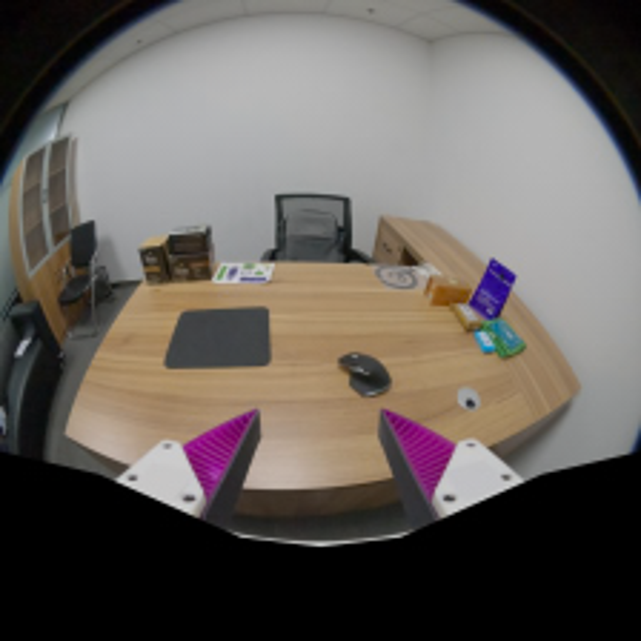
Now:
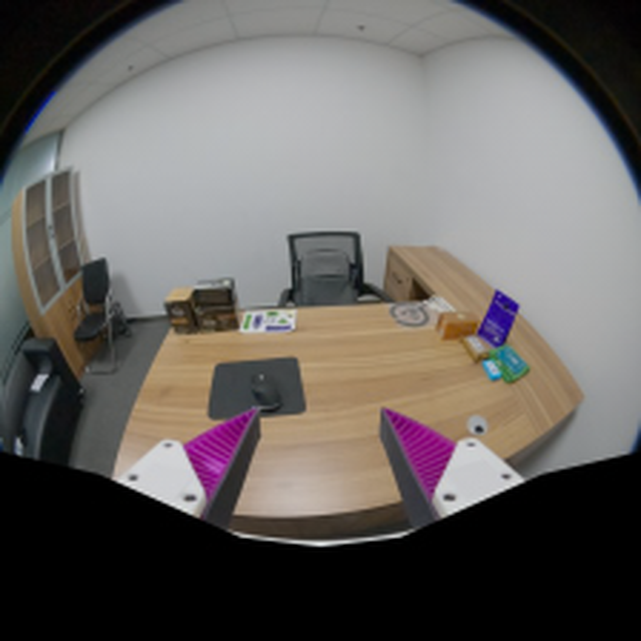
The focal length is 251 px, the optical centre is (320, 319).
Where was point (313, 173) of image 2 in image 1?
[308, 139]
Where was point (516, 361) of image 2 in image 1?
[511, 337]
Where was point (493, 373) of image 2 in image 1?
[486, 345]
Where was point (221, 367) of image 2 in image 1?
[187, 315]
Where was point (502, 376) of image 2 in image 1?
[496, 349]
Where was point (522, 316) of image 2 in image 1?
[516, 295]
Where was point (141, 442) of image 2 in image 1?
[96, 392]
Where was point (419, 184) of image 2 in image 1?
[417, 159]
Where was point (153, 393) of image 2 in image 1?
[115, 341]
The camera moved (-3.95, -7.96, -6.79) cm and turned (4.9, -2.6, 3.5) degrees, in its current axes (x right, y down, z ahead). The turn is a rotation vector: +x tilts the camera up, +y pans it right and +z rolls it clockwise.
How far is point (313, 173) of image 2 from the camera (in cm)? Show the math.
Match in image 1: (308, 139)
Lens distortion: too large to triangulate
Estimated depth ≈ 163.9 cm
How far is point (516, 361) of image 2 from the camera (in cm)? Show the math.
Match in image 1: (511, 337)
Lens distortion: too large to triangulate
Estimated depth ≈ 65.7 cm
